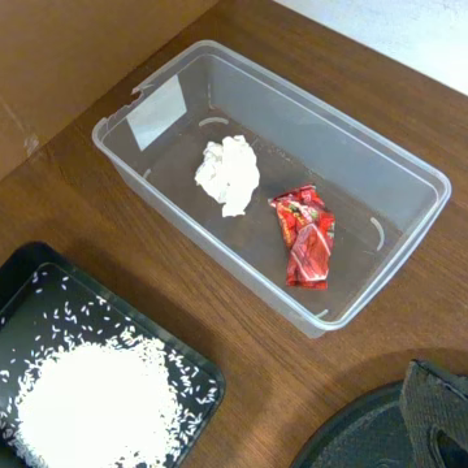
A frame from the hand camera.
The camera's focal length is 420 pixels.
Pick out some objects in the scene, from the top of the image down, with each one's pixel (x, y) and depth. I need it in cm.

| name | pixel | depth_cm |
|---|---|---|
| clear plastic bin | [384, 198] | 44.8 |
| red snack wrapper | [307, 226] | 43.7 |
| white rice | [112, 403] | 40.8 |

